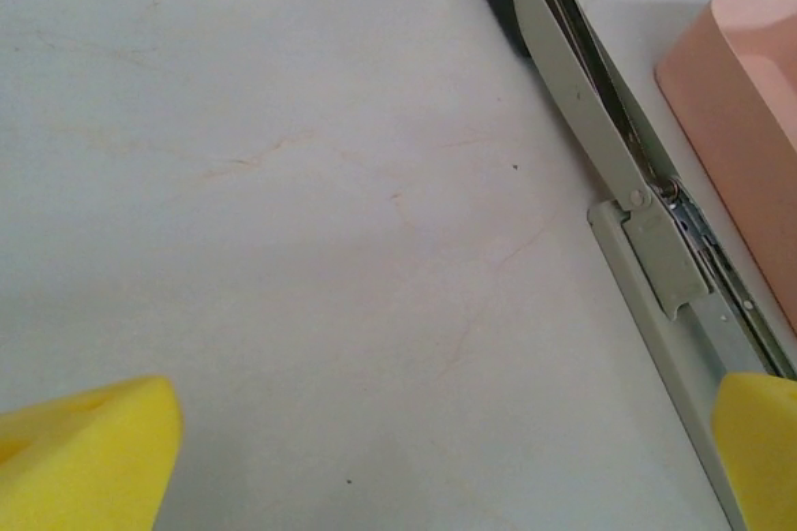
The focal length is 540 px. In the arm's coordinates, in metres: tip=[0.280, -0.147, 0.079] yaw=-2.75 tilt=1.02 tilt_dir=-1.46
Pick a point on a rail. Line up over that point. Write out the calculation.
Rail: pixel (736, 299)
Spot straight below the gripper: (349, 438)
Gap right in the image ≈ 0.124 m
Gap up in the image ≈ 0.045 m
Image right, in the arm's axes = (cos(yaw), sin(yaw)) = (cos(-2.75), sin(-2.75)) = (-0.924, -0.382)
Image up, in the arm's axes = (-sin(yaw), cos(yaw)) = (0.382, -0.924)
Move = gap right × image right + gap up × image up = 0.124 × (-0.924, -0.382) + 0.045 × (0.382, -0.924) = (-0.097, -0.089) m
New position = tip + move = (0.280, -0.147) + (-0.097, -0.089) = (0.183, -0.236) m
Distance to move = √((-0.097)² + (-0.089)²) = 0.132 m
Already lined up (within 0.02 m)? 0.132 ≥ 0.02, so no
